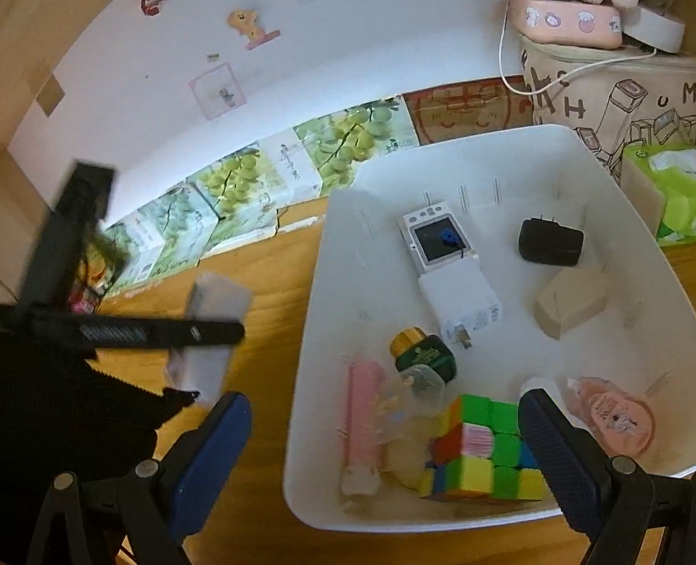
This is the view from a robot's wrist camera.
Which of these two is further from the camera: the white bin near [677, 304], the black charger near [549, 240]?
the black charger
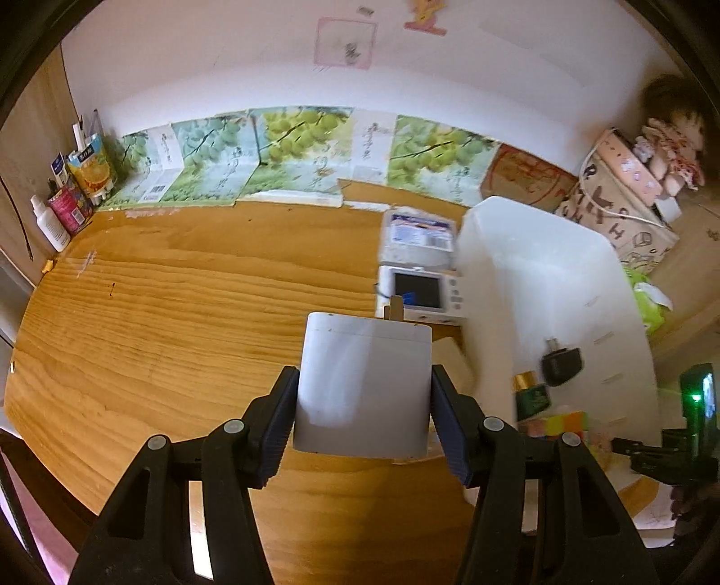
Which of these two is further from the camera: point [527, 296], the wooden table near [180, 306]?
point [527, 296]
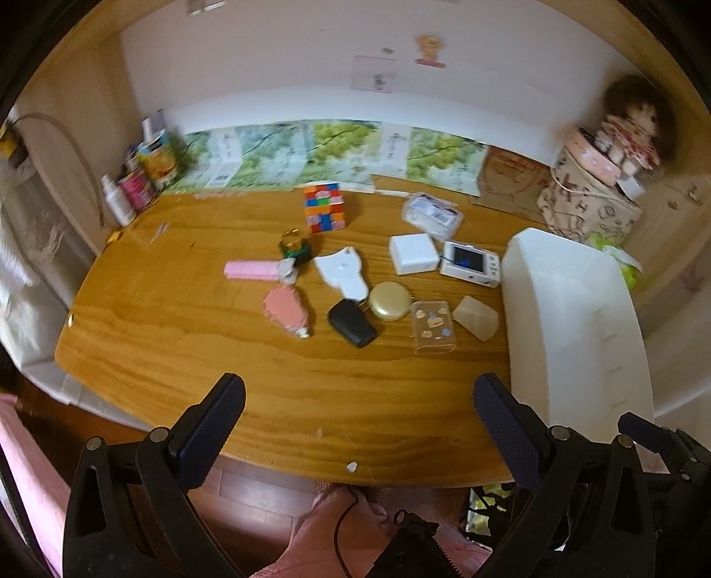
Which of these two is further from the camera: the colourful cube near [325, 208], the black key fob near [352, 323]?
the colourful cube
